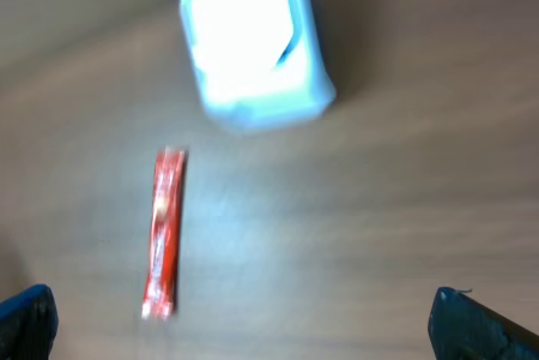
Should the jaws be shifted right to match up with the orange-and-white packet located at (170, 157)? True or false?
Answer: False.
Along the gripper's pointing direction, would the orange-and-white packet lie beyond a 600 mm advance? True or false?
Answer: False.
